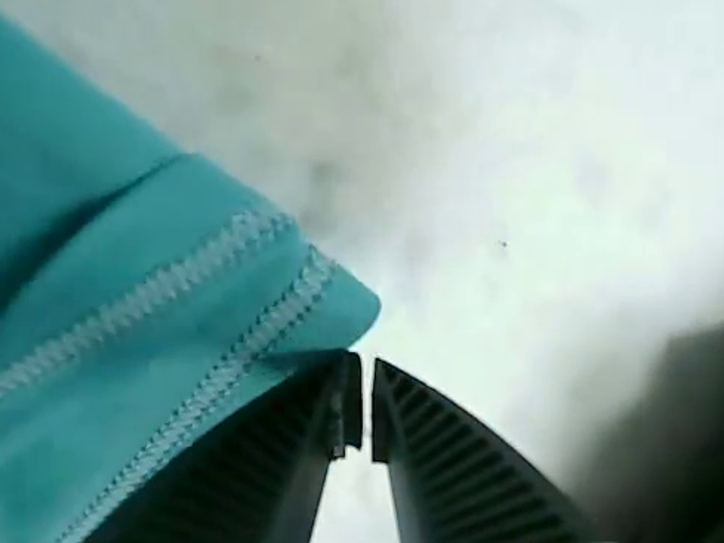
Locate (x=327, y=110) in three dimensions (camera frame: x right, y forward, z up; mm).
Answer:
(-7, 130, 31)

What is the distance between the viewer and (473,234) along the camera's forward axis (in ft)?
0.453

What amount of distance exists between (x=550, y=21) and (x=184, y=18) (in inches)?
2.66

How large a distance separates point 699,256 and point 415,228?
61 millimetres

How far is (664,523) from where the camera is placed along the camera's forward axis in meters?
0.142

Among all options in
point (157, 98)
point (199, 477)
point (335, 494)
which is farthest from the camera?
point (335, 494)

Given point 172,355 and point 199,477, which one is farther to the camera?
point 172,355

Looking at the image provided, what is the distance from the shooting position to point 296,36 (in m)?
0.126

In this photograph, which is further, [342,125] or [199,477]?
[342,125]

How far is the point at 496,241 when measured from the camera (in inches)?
5.46

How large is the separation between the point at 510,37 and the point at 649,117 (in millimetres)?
32

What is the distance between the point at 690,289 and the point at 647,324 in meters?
0.012

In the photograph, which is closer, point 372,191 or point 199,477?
point 199,477

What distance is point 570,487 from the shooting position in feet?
0.520

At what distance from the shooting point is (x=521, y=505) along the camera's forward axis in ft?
0.298

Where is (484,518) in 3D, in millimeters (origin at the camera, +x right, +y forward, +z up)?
(16, 88, -33)

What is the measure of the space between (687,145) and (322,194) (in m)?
0.074

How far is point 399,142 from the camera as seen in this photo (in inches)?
5.20

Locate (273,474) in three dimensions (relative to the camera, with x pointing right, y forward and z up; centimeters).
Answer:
(-1.3, 9.9, -3.0)

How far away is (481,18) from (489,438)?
0.251 ft

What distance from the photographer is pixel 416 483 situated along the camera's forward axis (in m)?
0.097

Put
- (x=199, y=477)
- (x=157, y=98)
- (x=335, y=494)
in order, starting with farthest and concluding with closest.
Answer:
(x=335, y=494), (x=157, y=98), (x=199, y=477)

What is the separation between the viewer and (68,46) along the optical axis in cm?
12.7
